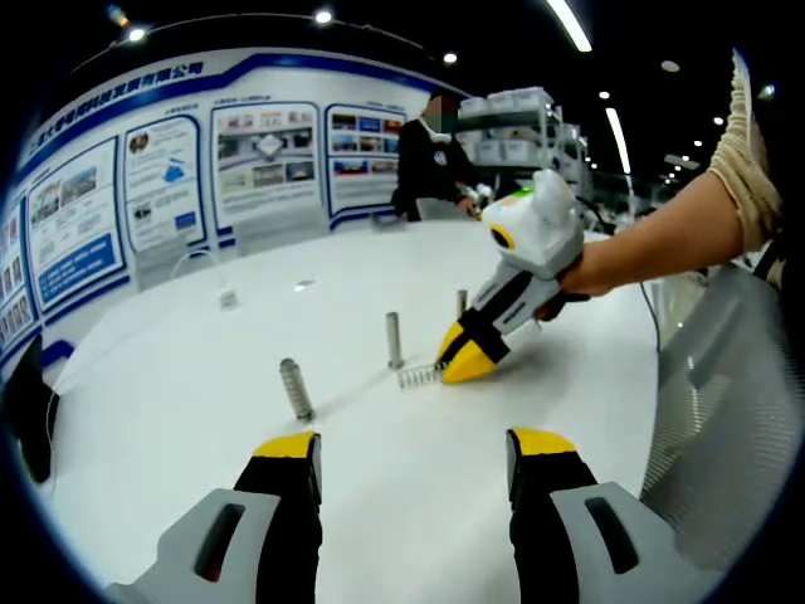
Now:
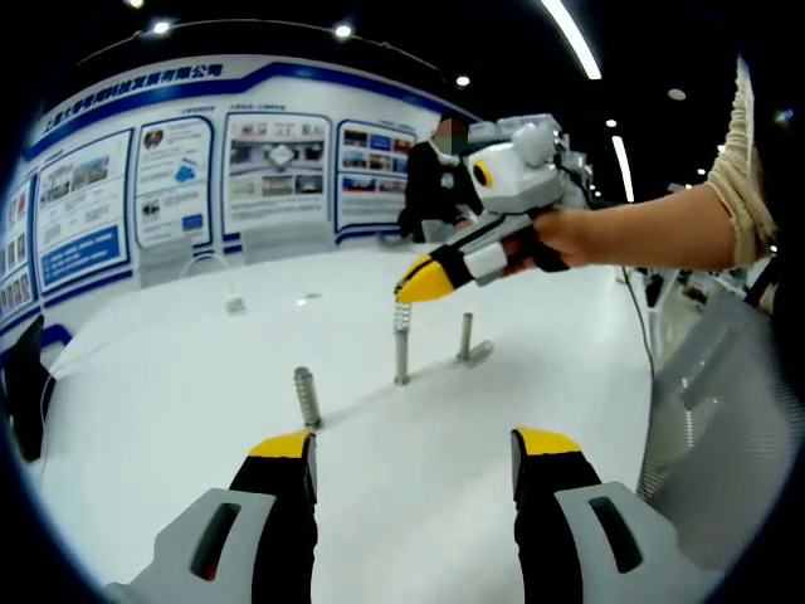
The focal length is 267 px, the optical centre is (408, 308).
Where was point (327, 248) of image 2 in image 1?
[322, 234]
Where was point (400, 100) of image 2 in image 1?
[387, 80]
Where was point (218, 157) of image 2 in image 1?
[206, 154]
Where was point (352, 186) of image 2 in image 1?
[344, 170]
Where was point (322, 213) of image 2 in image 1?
[315, 199]
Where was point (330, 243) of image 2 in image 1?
[324, 228]
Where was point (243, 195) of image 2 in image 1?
[234, 188]
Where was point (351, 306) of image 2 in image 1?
[345, 291]
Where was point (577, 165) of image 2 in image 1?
[572, 137]
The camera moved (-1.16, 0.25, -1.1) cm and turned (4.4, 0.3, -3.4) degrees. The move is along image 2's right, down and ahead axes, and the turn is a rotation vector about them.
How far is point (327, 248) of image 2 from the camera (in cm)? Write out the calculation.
Same point in image 1: (322, 234)
Lens distortion: small
Corrected for the turn = (322, 234) rotated by (-4.4, -0.3, 3.4) degrees = (326, 251)
Parallax in y = 251 - 248 = 3 px, too small to triangulate
Depth by eye: about 118.7 cm
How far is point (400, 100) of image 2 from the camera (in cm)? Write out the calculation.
Same point in image 1: (387, 80)
Lens distortion: too large to triangulate
Depth by eye: about 224.4 cm
